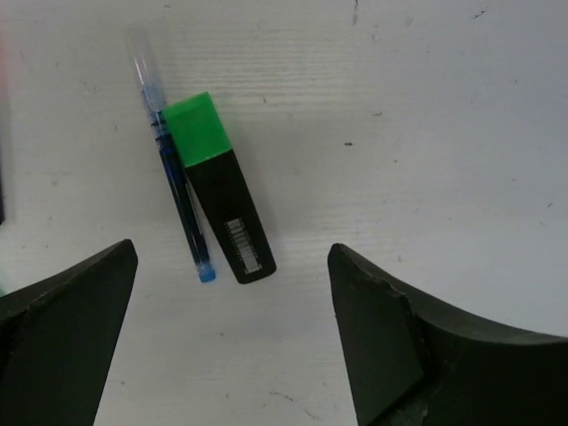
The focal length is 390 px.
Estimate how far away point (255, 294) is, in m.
0.236
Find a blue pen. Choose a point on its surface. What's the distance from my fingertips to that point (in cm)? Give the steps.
Where the fingertips would meet: at (231, 253), depth ≈ 14.9 cm
Blue pen: at (139, 42), depth ≈ 20.5 cm
Forward = object depth − fingertip depth = 20.5 − 14.9 = 5.6 cm
Right of the fingertips ≈ -5.0 cm
Down from the fingertips ≈ -10.4 cm
Total distance = √(forward² + right² + down²) = √(5.6² + (-5.0)² + (-10.4)²) = 12.8 cm
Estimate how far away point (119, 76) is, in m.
0.209
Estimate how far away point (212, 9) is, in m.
0.201
